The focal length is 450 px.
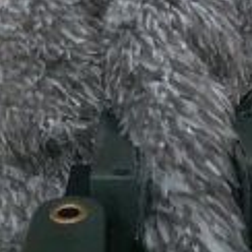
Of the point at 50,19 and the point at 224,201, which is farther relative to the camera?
the point at 50,19

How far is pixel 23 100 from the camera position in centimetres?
9.4

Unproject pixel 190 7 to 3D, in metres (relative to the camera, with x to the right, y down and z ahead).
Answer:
(0.013, -0.024, 0.088)

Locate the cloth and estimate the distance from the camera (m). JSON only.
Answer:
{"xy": [166, 54], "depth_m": 0.086}

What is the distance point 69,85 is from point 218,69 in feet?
0.100

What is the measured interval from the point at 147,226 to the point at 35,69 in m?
0.041

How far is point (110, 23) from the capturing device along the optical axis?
0.092 meters

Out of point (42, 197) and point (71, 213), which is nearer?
point (71, 213)

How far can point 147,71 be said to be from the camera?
85 mm

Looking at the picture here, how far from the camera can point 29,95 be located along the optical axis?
0.094 m

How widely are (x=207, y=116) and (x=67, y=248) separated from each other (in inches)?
1.38

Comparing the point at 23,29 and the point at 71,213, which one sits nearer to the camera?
the point at 71,213

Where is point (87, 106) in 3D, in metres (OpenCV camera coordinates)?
(-0.008, -0.004, 0.092)

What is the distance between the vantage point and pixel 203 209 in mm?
74

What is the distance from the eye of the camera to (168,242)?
0.239 feet

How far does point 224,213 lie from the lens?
0.074 meters

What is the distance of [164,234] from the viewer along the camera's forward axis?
7.4 centimetres
